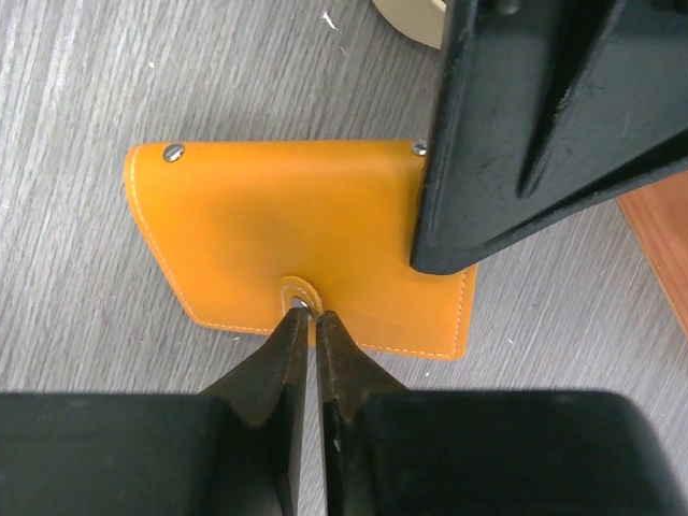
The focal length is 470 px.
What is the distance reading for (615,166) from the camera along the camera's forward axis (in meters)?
0.102

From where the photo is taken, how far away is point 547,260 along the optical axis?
0.252m

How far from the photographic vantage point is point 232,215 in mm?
137

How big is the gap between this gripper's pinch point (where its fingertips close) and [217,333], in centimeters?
7.0

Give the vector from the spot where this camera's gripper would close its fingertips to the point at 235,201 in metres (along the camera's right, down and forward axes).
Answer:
(-0.020, -0.036, -0.015)

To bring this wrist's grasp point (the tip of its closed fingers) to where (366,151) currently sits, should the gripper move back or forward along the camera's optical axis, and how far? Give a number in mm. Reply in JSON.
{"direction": "back", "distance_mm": 25}

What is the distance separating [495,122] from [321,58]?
0.373ft

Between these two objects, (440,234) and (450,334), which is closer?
(440,234)

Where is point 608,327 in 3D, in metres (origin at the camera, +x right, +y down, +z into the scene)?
(0.155, 0.041, 0.279)

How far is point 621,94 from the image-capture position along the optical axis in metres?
0.090

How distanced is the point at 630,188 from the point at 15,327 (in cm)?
20.6

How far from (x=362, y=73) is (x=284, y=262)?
98 millimetres

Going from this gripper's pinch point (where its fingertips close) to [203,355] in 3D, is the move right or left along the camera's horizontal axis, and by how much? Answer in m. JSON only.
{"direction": "left", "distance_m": 0.050}

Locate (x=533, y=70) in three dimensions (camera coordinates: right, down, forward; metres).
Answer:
(0.035, -0.035, 0.089)

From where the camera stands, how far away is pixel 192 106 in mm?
177

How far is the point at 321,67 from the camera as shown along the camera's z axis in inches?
7.48

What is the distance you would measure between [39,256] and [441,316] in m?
0.150

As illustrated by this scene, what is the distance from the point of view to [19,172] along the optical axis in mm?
162

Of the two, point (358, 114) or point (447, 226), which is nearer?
point (447, 226)

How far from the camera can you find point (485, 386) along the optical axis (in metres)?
0.260

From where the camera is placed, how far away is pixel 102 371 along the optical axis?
18.8cm

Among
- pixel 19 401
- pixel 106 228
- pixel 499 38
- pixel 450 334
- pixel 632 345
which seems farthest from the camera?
pixel 632 345

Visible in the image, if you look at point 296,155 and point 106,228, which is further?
point 106,228

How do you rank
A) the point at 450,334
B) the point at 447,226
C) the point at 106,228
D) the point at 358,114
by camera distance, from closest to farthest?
the point at 447,226, the point at 450,334, the point at 106,228, the point at 358,114

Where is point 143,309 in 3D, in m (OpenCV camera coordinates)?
(-0.083, 0.021, 0.188)

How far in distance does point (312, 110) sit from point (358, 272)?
8.5cm

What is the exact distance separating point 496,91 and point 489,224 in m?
0.035
